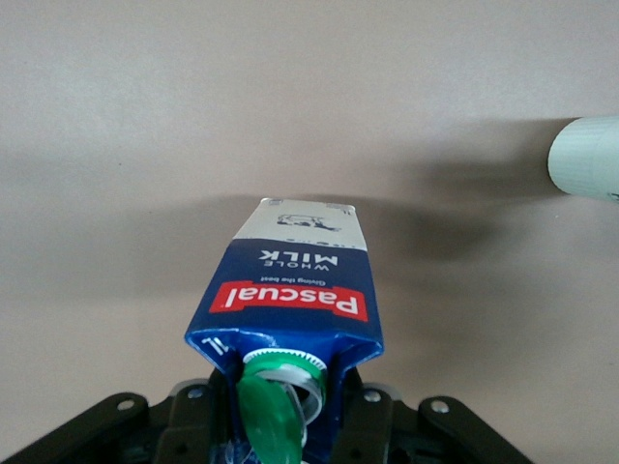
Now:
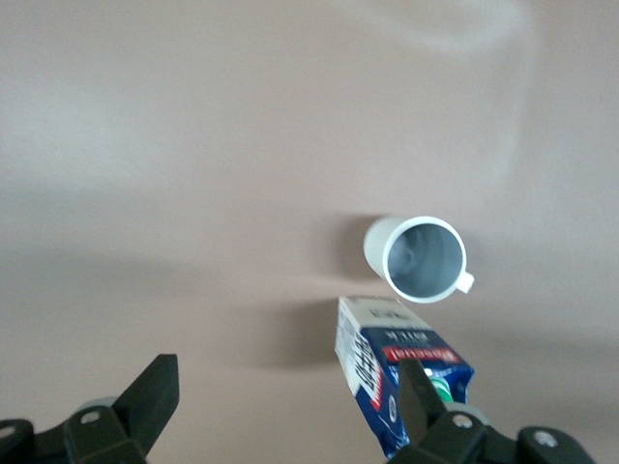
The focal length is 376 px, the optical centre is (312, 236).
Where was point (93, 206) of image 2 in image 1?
[230, 148]
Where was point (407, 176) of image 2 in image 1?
[600, 64]
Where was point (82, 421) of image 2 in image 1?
on the gripper
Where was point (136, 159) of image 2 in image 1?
[274, 84]
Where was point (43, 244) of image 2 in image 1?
[181, 198]
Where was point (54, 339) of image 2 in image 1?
hidden
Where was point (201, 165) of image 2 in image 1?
[350, 83]
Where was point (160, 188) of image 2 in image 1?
[304, 118]
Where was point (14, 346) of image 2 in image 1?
[167, 311]
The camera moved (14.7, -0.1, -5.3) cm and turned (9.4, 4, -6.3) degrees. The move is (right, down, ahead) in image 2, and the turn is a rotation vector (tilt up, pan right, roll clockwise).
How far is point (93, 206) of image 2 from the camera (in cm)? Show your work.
In image 1: (230, 148)
Lens distortion: small
Corrected for the turn = (230, 148) rotated by (-9.4, -4, 6.3) degrees = (211, 200)
Parallax in x = 211 − 93 = 118 px
Pixels from centre = 211 − 312 = -101 px
Depth = (focal length × move right − pixels from centre × move ahead) ÷ parallax = (376 × 14.7 − (-101) × (-5.3)) ÷ 118 = (5527.2 − 535.3) ÷ 118 = 4991.9 ÷ 118 = 42.3 cm
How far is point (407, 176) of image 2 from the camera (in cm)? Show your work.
In image 1: (600, 64)
Lens distortion: small
Corrected for the turn = (600, 64) rotated by (-9.4, -4, 6.3) degrees = (560, 168)
Parallax in x = 560 − 407 = 153 px
Pixels from centre = 560 − 312 = 248 px
Depth = (focal length × move right − pixels from centre × move ahead) ÷ parallax = (376 × 14.7 − 248 × (-5.3)) ÷ 153 = (5527.2 − (-1314.4)) ÷ 153 = 6841.6 ÷ 153 = 44.7 cm
